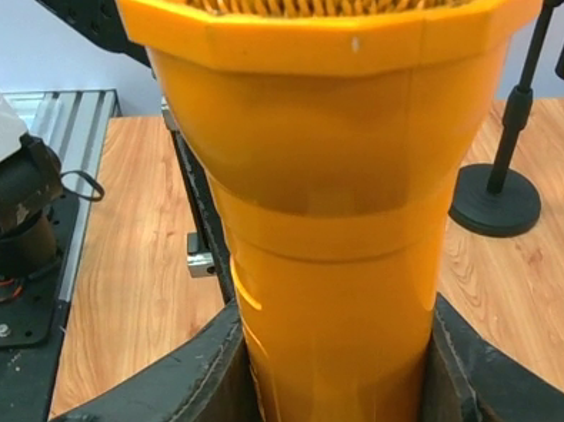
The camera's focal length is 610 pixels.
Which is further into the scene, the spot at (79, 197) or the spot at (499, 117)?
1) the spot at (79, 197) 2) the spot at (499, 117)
2
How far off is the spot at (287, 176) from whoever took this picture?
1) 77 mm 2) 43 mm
1
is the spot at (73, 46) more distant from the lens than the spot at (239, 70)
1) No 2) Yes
2
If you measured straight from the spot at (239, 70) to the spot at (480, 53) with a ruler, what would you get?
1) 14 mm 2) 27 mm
2
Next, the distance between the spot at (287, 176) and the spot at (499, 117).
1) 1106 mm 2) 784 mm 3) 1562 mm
2
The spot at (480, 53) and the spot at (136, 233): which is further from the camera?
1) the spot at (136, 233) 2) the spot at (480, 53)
1
